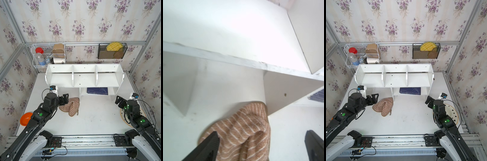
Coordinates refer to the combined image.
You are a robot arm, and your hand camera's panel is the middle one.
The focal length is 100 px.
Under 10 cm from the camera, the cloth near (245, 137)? no
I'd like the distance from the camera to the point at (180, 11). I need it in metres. 0.112 m
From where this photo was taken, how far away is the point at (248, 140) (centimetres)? 25.8 cm
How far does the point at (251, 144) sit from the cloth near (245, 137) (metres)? 0.024 m
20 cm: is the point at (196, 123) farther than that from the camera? yes
